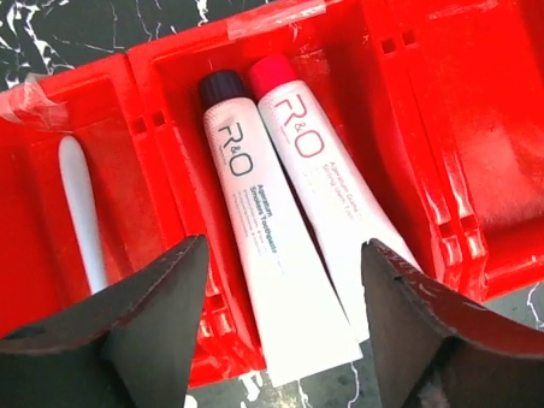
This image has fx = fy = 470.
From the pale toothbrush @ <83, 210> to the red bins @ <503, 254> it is 24.0 centimeters.
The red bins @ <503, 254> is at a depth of 25.5 centimeters.
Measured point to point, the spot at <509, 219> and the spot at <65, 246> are 27.8 centimeters apart.
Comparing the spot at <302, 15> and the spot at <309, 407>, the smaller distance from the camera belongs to the spot at <302, 15>.
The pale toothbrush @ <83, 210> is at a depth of 27.7 centimeters.
